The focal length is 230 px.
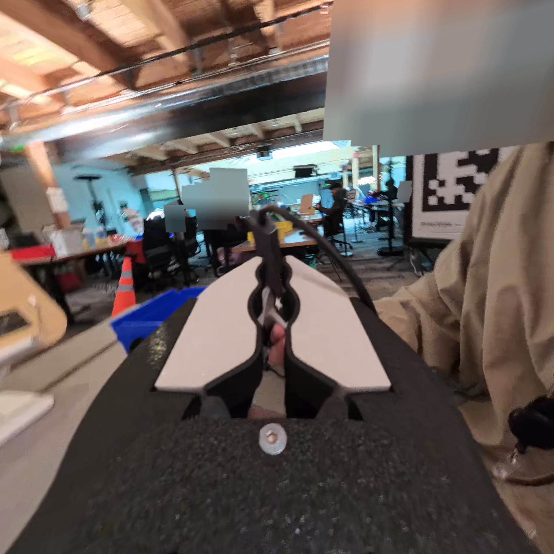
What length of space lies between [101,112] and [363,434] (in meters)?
5.345

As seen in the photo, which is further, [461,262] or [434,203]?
[434,203]

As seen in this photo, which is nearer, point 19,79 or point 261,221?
point 261,221

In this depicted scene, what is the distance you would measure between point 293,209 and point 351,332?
3.947 metres

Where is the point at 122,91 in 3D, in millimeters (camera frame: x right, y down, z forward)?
(-2689, -3221, 4038)

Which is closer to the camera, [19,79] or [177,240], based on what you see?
[177,240]

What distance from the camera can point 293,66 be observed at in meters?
3.112

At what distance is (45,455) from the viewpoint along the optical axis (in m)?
0.317

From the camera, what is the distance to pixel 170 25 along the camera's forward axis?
2.911 metres

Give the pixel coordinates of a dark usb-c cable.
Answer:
(327, 248)

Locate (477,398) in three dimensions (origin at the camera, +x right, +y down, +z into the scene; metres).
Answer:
(0.282, 0.171, 0.327)

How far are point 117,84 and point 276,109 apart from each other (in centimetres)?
247.9

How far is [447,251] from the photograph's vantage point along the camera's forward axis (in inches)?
14.52

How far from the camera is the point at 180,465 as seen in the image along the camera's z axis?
45 millimetres

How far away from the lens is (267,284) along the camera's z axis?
0.147 meters

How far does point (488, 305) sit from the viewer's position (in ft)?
0.896

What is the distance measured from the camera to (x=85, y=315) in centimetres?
280.2

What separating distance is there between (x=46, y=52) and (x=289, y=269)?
5.492 metres
